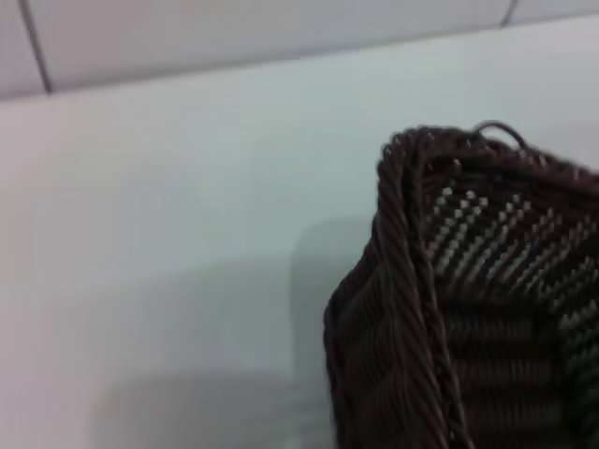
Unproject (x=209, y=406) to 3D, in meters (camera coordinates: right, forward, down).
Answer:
(-0.048, 0.327, 0.103)

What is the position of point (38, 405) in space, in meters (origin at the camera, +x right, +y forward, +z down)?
(-0.141, 0.319, 0.099)

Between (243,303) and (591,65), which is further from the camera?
(591,65)

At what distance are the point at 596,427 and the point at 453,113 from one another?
24.1 cm

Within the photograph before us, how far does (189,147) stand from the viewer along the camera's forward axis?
41.1 cm

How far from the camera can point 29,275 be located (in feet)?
1.161

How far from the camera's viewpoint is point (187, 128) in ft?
1.374

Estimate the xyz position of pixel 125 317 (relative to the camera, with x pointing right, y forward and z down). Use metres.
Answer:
(-0.102, 0.351, 0.056)

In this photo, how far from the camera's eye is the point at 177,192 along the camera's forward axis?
39.4 centimetres

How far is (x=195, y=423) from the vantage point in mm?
321

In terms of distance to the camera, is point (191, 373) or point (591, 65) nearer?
point (191, 373)

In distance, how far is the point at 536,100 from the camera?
46.5 centimetres

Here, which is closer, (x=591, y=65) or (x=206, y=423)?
(x=206, y=423)

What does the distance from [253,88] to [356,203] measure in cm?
12.5

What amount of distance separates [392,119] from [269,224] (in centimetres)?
13.4

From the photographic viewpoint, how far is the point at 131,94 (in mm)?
426

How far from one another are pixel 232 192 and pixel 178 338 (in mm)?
108

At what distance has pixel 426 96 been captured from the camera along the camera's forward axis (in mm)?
457

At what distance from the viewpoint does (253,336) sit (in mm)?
354

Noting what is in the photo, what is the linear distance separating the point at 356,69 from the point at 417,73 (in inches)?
2.02

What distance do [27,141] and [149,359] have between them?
0.587 feet
